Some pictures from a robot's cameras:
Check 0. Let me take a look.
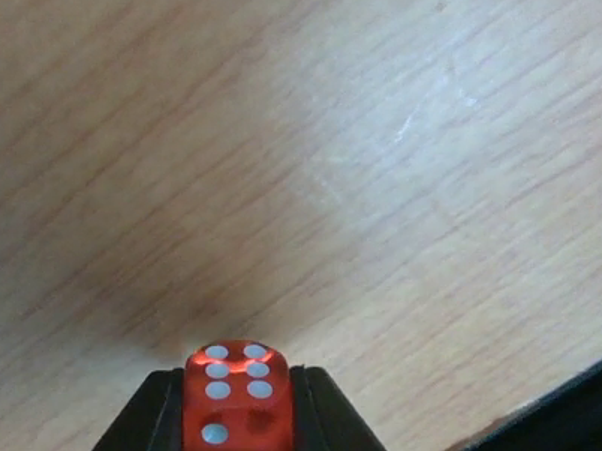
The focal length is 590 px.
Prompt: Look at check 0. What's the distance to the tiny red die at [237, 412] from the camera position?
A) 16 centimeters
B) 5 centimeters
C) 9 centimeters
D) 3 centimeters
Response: C)

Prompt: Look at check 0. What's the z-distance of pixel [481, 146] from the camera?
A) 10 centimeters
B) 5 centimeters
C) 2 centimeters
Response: A)

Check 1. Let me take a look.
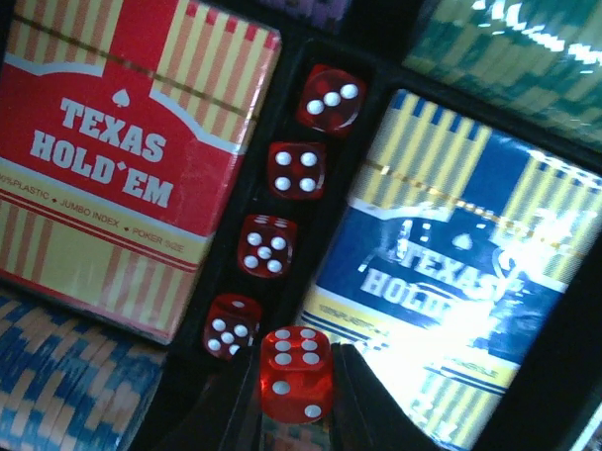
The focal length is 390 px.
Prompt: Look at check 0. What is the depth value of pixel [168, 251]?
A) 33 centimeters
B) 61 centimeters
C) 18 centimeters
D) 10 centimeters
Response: D)

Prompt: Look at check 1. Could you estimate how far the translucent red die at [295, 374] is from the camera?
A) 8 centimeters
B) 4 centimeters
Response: A)

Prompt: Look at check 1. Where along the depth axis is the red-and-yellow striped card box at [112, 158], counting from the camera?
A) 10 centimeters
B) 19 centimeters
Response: A)

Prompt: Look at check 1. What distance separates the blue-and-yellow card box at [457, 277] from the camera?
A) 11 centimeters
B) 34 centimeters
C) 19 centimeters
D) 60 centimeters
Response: A)

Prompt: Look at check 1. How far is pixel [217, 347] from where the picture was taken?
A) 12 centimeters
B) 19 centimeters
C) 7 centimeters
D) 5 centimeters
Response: A)

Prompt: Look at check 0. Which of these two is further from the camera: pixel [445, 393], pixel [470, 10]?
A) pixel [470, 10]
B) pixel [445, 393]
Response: B)

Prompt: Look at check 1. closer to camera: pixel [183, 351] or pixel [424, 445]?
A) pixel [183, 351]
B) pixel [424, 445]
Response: B)

